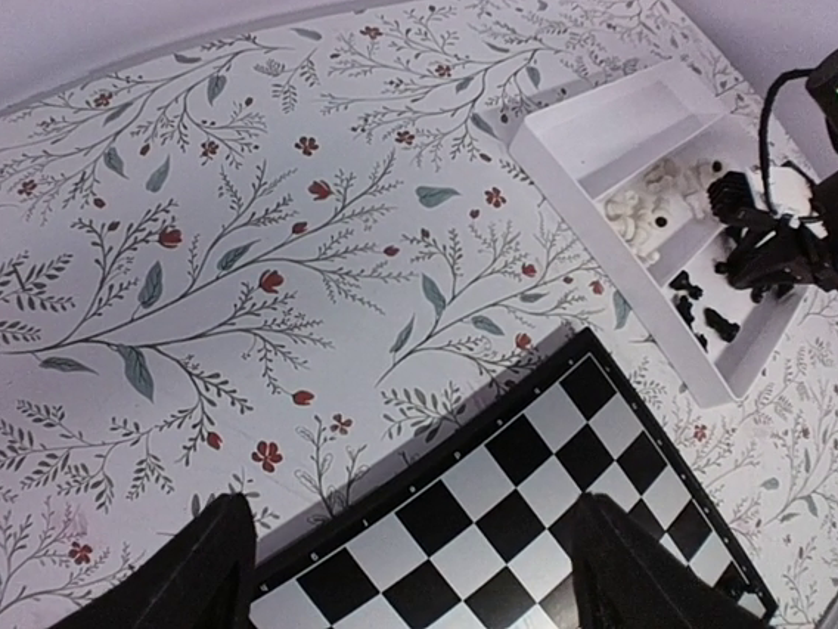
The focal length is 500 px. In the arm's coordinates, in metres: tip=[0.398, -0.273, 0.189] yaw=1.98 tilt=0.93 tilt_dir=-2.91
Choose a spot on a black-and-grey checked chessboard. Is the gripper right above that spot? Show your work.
Black-and-grey checked chessboard: at (461, 547)
Where the gripper would land: (338, 507)
Offset right in the picture ≈ 0.064 m
Offset up in the picture ≈ -0.021 m
Picture right, in the arm's axes = (cos(yaw), sin(yaw)) = (cos(1.98), sin(1.98)) = (-0.398, 0.917)
Picture up, in the arm's axes = (-sin(yaw), cos(yaw)) = (-0.917, -0.398)
Move = offset right × picture right + offset up × picture up = 0.064 × (-0.398, 0.917) + (-0.021) × (-0.917, -0.398) = (-0.006, 0.067) m
New position = tip + move = (0.398, -0.273) + (-0.006, 0.067) = (0.392, -0.206) m
Length of the move = √((-0.006)² + 0.067²) = 0.067 m
Lined up (within 0.02 m)? 0.067 ≥ 0.02, so no
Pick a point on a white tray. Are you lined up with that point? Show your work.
White tray: at (590, 145)
Where the gripper would land: (338, 507)
Offset right in the picture ≈ 0.197 m
Offset up in the picture ≈ 0.281 m
Picture right, in the arm's axes = (cos(yaw), sin(yaw)) = (cos(1.98), sin(1.98)) = (-0.398, 0.917)
Picture up, in the arm's axes = (-sin(yaw), cos(yaw)) = (-0.917, -0.398)
Move = offset right × picture right + offset up × picture up = 0.197 × (-0.398, 0.917) + 0.281 × (-0.917, -0.398) = (-0.336, 0.069) m
New position = tip + move = (0.398, -0.273) + (-0.336, 0.069) = (0.062, -0.204) m
Length of the move = √((-0.336)² + 0.069²) = 0.343 m
Lined up (within 0.02 m)? 0.343 ≥ 0.02, so no
